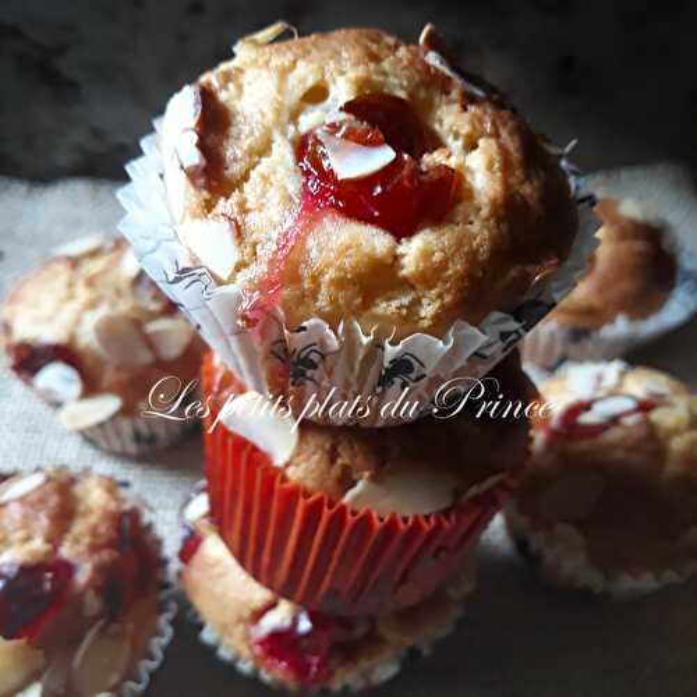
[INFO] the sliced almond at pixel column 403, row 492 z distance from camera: 0.242 m
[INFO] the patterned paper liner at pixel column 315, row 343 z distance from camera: 0.220 m
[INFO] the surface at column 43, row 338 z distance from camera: 0.315 m
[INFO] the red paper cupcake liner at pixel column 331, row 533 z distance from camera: 0.245 m
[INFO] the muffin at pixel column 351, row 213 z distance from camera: 0.220 m
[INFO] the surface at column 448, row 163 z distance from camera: 0.225 m
